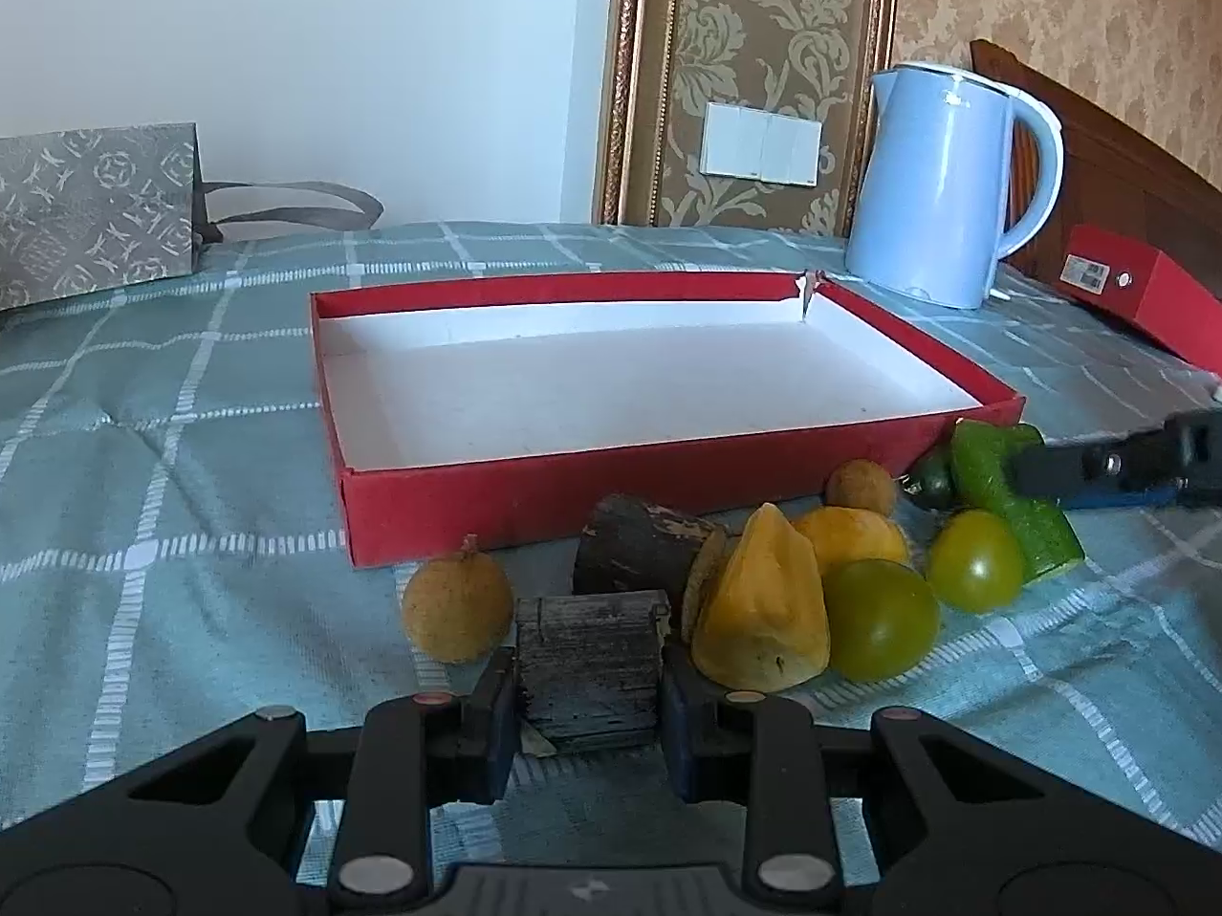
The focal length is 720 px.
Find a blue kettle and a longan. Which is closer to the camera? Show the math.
Blue kettle: at (945, 183), depth ≈ 56.7 cm
Longan: at (457, 608), depth ≈ 17.9 cm
Comparison: 17.9 < 56.7
Answer: longan
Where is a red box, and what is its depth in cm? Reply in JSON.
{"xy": [1160, 297], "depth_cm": 61.2}
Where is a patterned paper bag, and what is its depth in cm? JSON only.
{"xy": [60, 211], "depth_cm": 38.4}
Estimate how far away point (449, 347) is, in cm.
36.5
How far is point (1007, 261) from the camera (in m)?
0.939
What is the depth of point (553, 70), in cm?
74.8
